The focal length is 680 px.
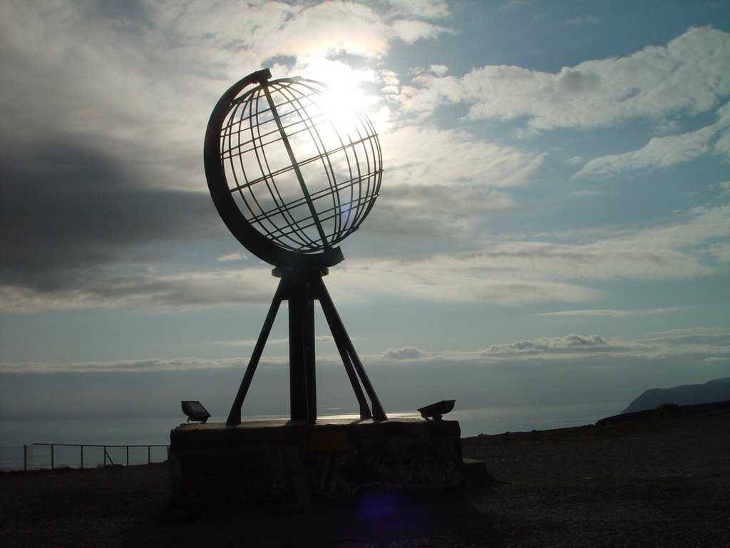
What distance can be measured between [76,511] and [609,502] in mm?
6715

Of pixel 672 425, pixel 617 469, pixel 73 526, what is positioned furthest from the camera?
pixel 672 425

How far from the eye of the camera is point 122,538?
736 cm

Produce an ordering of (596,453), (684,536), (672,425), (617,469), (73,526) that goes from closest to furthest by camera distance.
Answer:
(684,536), (73,526), (617,469), (596,453), (672,425)

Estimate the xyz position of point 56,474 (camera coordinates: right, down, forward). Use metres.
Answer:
(-6.65, 4.33, 14.75)

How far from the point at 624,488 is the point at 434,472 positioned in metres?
2.41

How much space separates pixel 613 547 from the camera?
227 inches

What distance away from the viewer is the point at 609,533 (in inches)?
246

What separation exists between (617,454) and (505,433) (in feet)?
24.9

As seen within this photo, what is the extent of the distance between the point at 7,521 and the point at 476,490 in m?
6.03

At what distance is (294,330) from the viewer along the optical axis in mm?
9883

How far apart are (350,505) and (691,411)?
18.7 meters

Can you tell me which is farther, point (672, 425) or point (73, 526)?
point (672, 425)

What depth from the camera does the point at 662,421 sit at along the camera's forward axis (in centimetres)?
1997

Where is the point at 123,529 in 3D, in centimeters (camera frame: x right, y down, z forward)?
(-278, 294, 786)

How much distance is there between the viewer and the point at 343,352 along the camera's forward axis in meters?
10.2

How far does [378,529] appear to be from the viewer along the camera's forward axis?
6969 mm

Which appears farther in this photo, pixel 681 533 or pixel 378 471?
pixel 378 471

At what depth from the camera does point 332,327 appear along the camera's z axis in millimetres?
10195

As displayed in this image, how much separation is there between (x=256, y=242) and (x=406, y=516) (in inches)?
171

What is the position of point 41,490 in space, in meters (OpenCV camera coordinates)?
(-5.28, 3.53, 11.16)

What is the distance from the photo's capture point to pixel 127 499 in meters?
10.1

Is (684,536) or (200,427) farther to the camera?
(200,427)
